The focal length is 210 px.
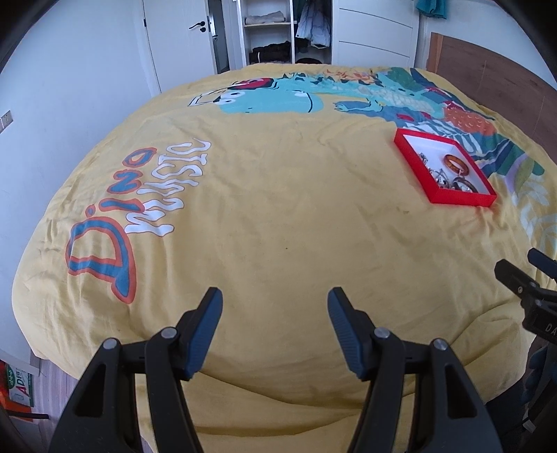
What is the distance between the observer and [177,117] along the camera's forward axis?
0.55 m

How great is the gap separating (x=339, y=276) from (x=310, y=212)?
102 millimetres

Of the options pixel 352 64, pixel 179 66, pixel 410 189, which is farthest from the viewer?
pixel 179 66

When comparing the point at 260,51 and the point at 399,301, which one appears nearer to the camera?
the point at 399,301

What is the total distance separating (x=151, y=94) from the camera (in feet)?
5.66

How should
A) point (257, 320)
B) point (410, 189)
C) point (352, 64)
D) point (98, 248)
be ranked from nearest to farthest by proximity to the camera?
point (257, 320), point (98, 248), point (410, 189), point (352, 64)

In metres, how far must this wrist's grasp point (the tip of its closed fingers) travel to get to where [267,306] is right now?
0.09

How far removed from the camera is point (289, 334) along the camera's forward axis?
19.2 centimetres

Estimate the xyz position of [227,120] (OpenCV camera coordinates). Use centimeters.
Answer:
(-12.8, -30.2, 49.7)

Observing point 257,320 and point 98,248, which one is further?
point 98,248

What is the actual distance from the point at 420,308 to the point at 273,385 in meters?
0.18

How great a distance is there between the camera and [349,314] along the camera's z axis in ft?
0.29

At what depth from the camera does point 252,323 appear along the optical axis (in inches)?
7.89

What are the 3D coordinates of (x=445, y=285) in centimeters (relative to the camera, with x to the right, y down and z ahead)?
(22.2, 6.6, 20.9)

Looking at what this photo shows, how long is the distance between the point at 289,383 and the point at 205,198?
27.4 cm

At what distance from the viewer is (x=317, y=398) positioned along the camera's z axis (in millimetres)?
159

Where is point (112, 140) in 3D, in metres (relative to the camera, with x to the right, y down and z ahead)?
(-0.598, -0.346, 0.560)

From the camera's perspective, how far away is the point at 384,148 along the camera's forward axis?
39.2 centimetres

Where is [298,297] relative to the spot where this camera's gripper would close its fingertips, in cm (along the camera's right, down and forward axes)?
(2.4, 3.0, 8.6)

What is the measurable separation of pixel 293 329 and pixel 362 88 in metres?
0.91

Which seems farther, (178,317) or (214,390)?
(178,317)

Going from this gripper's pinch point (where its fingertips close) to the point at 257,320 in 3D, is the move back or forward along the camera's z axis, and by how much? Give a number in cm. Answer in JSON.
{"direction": "forward", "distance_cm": 7.1}

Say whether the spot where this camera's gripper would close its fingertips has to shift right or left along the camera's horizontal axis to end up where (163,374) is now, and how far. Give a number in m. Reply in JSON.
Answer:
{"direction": "left", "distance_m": 0.036}

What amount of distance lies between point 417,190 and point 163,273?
1.374 feet

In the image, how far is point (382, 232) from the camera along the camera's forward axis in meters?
0.27

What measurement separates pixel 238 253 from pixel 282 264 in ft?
0.17

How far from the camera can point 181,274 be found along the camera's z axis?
23.6cm
